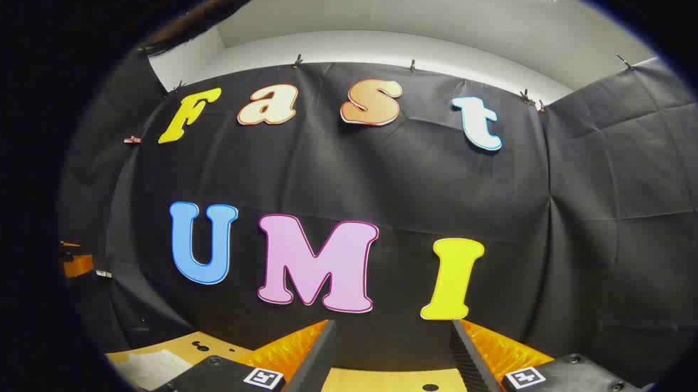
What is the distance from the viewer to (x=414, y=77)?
2.863ft

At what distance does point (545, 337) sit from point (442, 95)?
1256mm

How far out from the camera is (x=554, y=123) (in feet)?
2.46

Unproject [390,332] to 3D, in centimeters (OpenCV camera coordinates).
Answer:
(12.3, 51.7, 61.9)

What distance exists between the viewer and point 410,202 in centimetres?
69.6

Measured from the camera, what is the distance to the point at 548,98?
37.68 inches

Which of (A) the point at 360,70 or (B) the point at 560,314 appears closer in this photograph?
(B) the point at 560,314

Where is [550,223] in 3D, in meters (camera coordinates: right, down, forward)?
(0.824, 0.099, 0.659)

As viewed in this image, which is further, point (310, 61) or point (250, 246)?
point (310, 61)

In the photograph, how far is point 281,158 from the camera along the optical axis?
0.74 metres

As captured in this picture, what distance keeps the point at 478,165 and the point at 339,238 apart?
0.58m

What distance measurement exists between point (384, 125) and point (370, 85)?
0.787 feet

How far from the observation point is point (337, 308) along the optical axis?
632mm

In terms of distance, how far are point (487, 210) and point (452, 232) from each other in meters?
0.17

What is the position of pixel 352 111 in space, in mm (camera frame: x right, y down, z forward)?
(2, -356, 788)

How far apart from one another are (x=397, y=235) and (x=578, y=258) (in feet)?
2.46

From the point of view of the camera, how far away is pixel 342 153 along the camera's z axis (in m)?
0.76

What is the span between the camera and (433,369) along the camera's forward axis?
58.2 cm

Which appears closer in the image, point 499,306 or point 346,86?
point 499,306

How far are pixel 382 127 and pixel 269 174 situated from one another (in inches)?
16.79

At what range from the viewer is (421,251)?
66.6 centimetres
